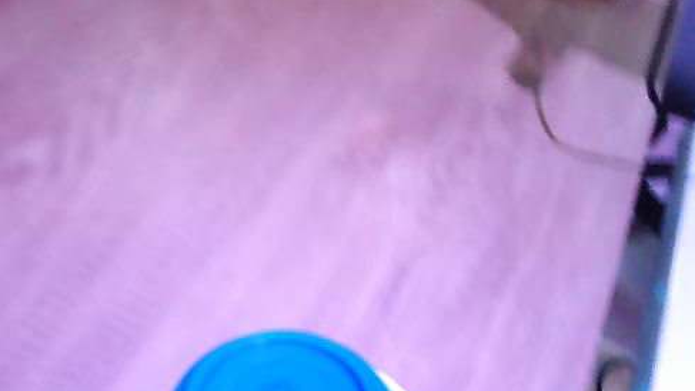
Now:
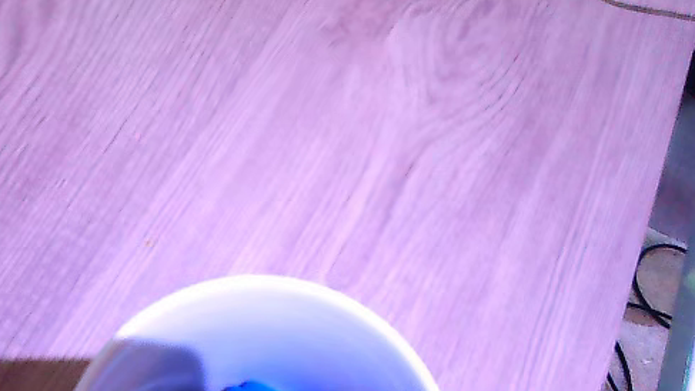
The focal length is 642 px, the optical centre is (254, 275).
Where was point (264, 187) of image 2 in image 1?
[287, 282]
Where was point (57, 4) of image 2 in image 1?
[120, 127]
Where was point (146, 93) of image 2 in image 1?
[190, 201]
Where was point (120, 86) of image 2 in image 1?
[170, 194]
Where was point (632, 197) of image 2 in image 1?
[589, 308]
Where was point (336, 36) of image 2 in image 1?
[345, 165]
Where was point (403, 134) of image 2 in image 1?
[400, 246]
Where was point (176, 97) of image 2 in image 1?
[215, 206]
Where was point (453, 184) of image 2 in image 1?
[442, 289]
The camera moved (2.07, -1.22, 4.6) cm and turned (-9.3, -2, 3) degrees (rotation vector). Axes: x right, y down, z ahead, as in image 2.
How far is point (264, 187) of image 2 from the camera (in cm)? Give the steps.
Match in image 1: (287, 282)
Lens distortion: small
Without the rotation = (287, 282) rotated by (9.3, 2, -3) degrees = (308, 175)
Disparity in x = 308 - 264 = 44 px
Pixels from centre = 308 - 254 = 54 px
Depth = (focal length * move right - pixels from centre * move ahead) / disparity = (642 * 2.07 - 54 * 4.6) / 44 = (1328.94 - 248.4) / 44 = 1080.54 / 44 = 24.6 cm
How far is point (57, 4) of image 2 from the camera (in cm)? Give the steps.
Match in image 1: (120, 127)
Lens distortion: small
Without the rotation = (120, 127) rotated by (9.3, 2, -3) degrees = (126, 21)
Disparity in x = 126 - 57 = 69 px
Pixels from centre = 126 - 254 = -128 px
Depth = (focal length * move right - pixels from centre * move ahead) / disparity = (642 * 2.07 - (-128) * 4.6) / 69 = (1328.94 - (-588.8)) / 69 = 1917.74 / 69 = 27.8 cm
